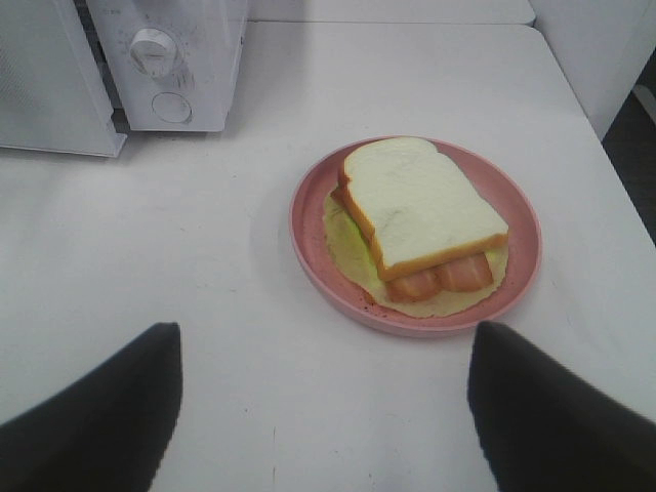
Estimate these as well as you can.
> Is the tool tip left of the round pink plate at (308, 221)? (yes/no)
no
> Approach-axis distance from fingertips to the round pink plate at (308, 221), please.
0.323m in the pointing direction.
